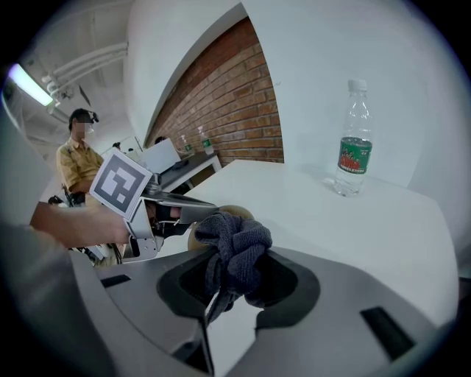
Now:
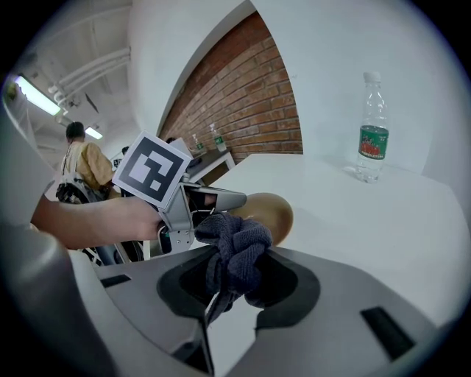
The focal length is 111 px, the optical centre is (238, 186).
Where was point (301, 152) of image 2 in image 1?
[282, 161]
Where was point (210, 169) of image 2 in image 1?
[196, 172]
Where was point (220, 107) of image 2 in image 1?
[209, 110]
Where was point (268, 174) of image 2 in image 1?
[246, 183]
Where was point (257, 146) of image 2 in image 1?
[244, 152]
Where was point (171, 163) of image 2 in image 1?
[134, 178]
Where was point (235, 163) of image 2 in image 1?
[222, 166]
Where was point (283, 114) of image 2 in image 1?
[269, 121]
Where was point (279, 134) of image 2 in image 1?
[264, 141]
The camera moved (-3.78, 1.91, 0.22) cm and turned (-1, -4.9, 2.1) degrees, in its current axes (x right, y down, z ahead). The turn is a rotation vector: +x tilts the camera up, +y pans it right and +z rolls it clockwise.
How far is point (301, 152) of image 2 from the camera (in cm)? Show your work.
Same point in image 1: (282, 161)
Lens distortion: too large to triangulate
Depth ~ 51.4 cm
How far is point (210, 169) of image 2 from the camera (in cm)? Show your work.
Same point in image 1: (196, 172)
Lens distortion: small
Corrected for the turn = (196, 172) rotated by (1, 4.9, -2.1) degrees = (206, 172)
Shift in x = 206 - 210 = -4 px, too small to triangulate
Depth ~ 80.0 cm
